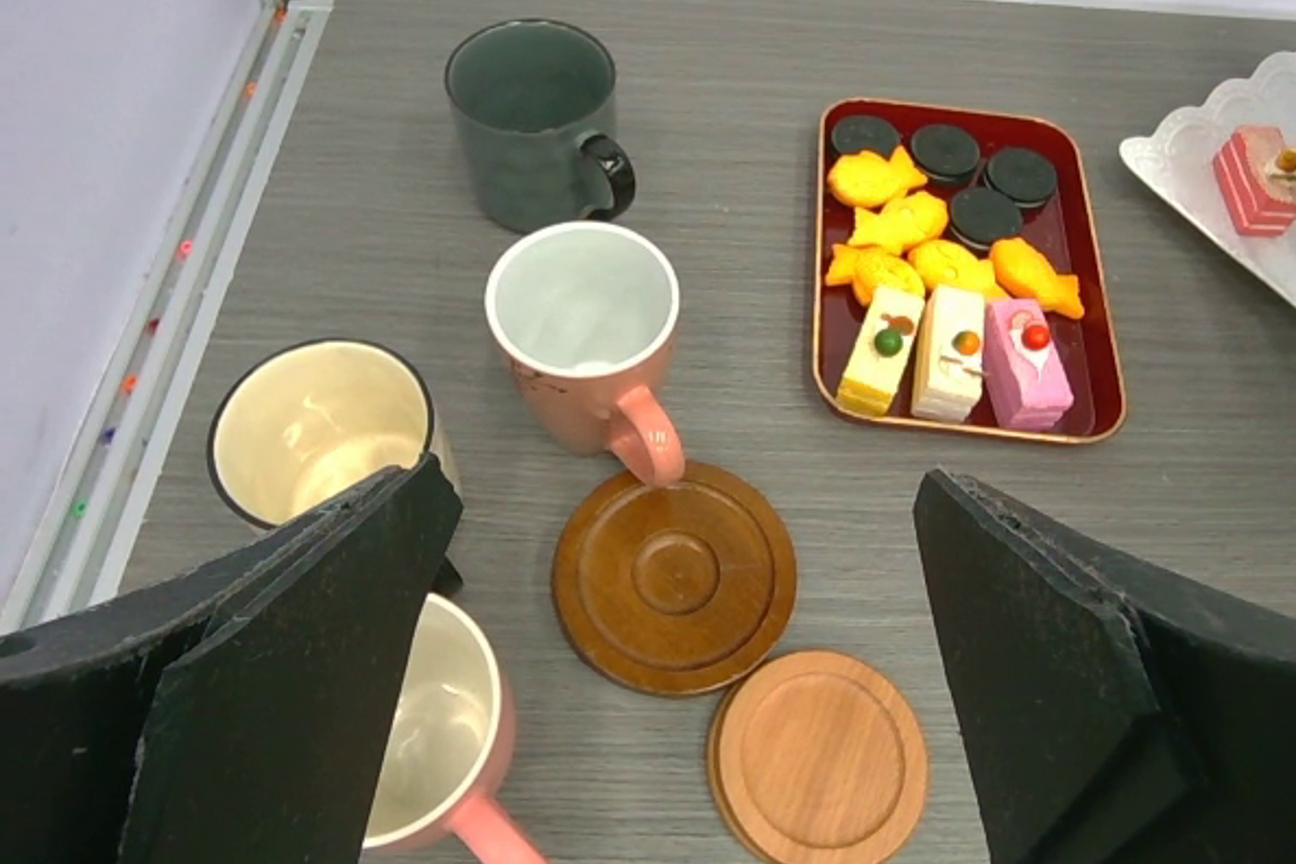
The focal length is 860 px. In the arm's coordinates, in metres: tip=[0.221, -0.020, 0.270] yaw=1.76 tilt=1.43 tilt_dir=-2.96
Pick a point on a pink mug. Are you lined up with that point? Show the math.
Pink mug: pixel (583, 291)
Spot straight below the gripper: (657, 746)
Error right in the image ≈ -0.039 m
Error up in the image ≈ 0.193 m
Image right, in the arm's axes = (cos(yaw), sin(yaw)) = (cos(1.76), sin(1.76)) = (-0.188, 0.982)
Image up, in the arm's axes = (-sin(yaw), cos(yaw)) = (-0.982, -0.188)
Move = error right × image right + error up × image up = -0.039 × (-0.188, 0.982) + 0.193 × (-0.982, -0.188) = (-0.182, -0.075) m
Goal = tip + move = (0.221, -0.020) + (-0.182, -0.075) = (0.039, -0.095) m
Distance to move = √((-0.182)² + (-0.075)²) = 0.197 m
Lined up (within 0.02 m)? 0.197 ≥ 0.02, so no
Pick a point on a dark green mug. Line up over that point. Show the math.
Dark green mug: pixel (531, 84)
Spot straight below the gripper: (657, 746)
Error right in the image ≈ -0.081 m
Error up in the image ≈ 0.348 m
Image right, in the arm's axes = (cos(yaw), sin(yaw)) = (cos(1.76), sin(1.76)) = (-0.188, 0.982)
Image up, in the arm's axes = (-sin(yaw), cos(yaw)) = (-0.982, -0.188)
Move = error right × image right + error up × image up = -0.081 × (-0.188, 0.982) + 0.348 × (-0.982, -0.188) = (-0.327, -0.145) m
Goal = tip + move = (0.221, -0.020) + (-0.327, -0.145) = (-0.106, -0.165) m
Distance to move = √((-0.327)² + (-0.145)²) = 0.358 m
Lined up already (within 0.02 m)? 0.358 ≥ 0.02, so no
